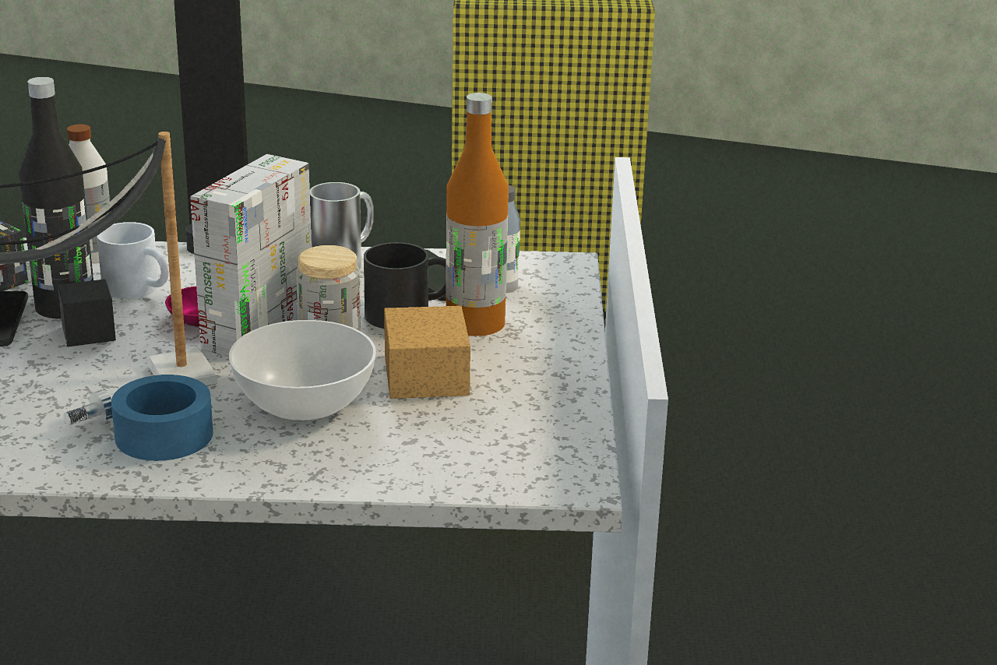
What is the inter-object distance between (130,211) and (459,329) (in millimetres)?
2583

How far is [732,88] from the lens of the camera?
4.802m

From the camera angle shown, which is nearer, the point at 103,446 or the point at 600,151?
the point at 103,446

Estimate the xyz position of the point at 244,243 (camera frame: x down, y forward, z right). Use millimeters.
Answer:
(-105, 1910, -299)

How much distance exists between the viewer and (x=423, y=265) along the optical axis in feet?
6.658

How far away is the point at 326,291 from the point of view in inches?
76.76

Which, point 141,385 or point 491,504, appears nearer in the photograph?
point 491,504

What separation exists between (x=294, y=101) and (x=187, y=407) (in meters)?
3.449

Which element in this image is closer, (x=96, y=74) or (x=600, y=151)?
(x=600, y=151)

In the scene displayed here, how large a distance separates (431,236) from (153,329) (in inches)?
86.23

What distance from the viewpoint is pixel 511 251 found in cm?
212.5

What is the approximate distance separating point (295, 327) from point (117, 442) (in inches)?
10.16

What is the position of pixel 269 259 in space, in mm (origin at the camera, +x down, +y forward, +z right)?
(-88, 1968, -278)

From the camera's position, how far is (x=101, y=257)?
6.884ft

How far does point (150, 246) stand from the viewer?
82.77 inches

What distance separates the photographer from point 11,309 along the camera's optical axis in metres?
2.057

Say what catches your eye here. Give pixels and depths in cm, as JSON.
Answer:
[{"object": "jar", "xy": [329, 286], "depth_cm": 194.7}, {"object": "bolt", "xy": [92, 409], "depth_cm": 180.6}]

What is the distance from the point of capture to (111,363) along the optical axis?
1.954 metres
